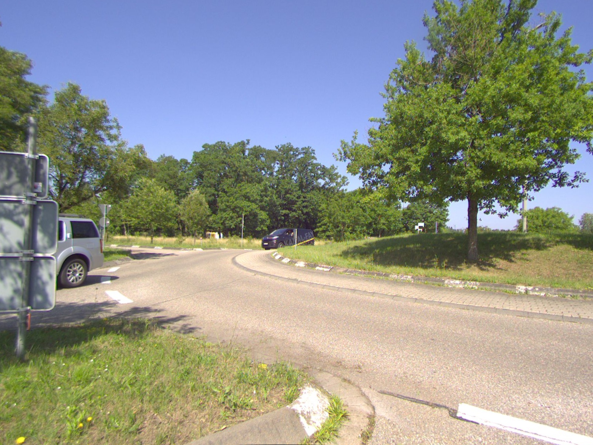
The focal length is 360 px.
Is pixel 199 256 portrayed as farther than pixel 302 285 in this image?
Yes

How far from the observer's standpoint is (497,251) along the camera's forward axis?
1264 cm

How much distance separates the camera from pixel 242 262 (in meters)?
14.5

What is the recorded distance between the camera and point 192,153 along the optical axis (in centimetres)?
7398

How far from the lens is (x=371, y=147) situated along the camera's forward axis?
38.6 feet

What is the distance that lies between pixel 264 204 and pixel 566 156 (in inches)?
2334

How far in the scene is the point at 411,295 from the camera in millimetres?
8008

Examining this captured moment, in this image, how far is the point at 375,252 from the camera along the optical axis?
49.8 ft

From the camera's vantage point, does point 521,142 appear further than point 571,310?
Yes

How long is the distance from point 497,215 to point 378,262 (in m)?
3.84

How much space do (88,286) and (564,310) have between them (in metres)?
10.1

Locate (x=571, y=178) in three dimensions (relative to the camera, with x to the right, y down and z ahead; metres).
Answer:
(8.24, -1.26, 11.25)

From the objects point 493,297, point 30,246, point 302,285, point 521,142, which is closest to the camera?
point 30,246

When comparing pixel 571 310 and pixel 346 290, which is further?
pixel 346 290

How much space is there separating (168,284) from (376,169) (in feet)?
25.4

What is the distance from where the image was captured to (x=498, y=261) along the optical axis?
464 inches

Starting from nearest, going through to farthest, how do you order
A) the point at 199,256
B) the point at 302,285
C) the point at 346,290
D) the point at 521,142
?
the point at 346,290 < the point at 302,285 < the point at 521,142 < the point at 199,256

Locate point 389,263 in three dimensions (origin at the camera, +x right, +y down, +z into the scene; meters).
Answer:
(2.88, 1.22, 11.42)

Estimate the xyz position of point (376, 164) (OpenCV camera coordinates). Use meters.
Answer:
(3.09, -2.17, 14.26)

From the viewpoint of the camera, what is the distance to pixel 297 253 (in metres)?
15.1

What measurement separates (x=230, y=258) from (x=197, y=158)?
56869mm

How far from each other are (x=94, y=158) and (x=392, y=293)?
13217 millimetres

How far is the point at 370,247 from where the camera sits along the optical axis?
1624 cm
